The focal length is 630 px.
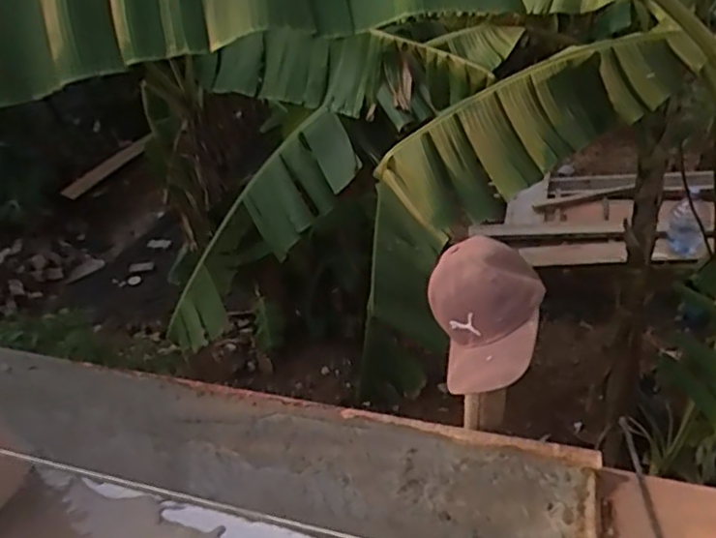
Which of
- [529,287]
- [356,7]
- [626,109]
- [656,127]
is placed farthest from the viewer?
[656,127]

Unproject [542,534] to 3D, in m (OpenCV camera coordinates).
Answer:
(0.279, 0.403, 0.949)

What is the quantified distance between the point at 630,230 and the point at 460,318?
1.80 meters

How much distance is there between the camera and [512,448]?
1.07 m

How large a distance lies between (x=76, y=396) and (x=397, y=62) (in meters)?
1.35

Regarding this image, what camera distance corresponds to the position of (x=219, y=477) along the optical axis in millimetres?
1094

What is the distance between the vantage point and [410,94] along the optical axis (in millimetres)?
1931

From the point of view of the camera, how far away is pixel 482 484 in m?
1.02

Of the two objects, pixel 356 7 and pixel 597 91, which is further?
pixel 597 91

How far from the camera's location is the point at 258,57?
2804mm

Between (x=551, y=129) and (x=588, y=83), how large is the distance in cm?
16.4

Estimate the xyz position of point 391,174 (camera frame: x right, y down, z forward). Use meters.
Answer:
(0.091, -0.258, 1.712)

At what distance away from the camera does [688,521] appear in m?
0.99

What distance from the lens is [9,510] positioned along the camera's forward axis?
56.1 cm

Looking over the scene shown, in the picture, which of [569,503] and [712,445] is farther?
[712,445]

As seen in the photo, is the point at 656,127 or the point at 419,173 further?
the point at 656,127

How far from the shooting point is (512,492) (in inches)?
39.59

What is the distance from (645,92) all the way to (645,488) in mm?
948

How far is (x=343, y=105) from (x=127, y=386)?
1202 millimetres

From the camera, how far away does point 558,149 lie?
1530 millimetres

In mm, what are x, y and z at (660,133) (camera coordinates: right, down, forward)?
(1072, -482, 2218)

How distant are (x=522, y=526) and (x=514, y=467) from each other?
10.2 cm

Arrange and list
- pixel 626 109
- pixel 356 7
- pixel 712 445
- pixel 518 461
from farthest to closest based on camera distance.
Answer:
pixel 712 445 > pixel 626 109 > pixel 356 7 > pixel 518 461
